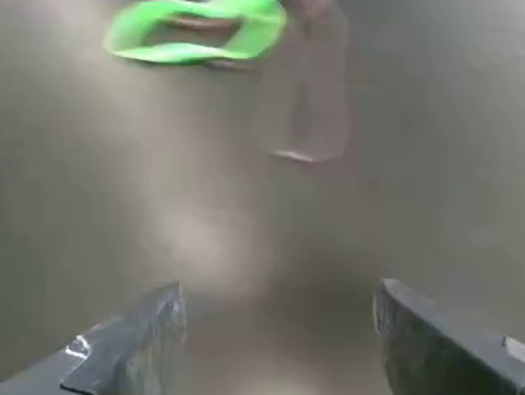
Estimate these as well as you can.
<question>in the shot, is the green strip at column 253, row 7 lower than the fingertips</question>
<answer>no</answer>
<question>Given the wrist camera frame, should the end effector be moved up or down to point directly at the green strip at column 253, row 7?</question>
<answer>up</answer>
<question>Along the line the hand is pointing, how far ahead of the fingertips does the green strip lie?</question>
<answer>146 millimetres</answer>
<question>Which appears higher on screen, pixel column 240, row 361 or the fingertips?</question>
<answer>the fingertips</answer>
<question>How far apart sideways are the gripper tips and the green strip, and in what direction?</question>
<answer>7 millimetres left</answer>
